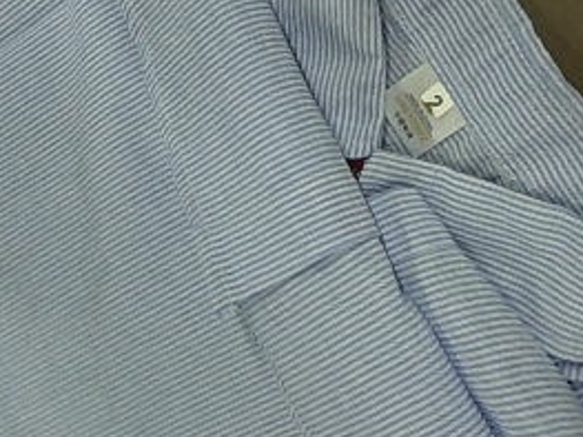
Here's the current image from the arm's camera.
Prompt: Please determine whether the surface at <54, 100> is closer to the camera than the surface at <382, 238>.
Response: No.

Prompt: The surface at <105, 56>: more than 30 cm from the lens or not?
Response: Yes.

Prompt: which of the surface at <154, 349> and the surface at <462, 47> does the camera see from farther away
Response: The surface at <154, 349>.

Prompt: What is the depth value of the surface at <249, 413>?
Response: 38.1 cm.

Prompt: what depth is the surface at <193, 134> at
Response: 36.4 cm.

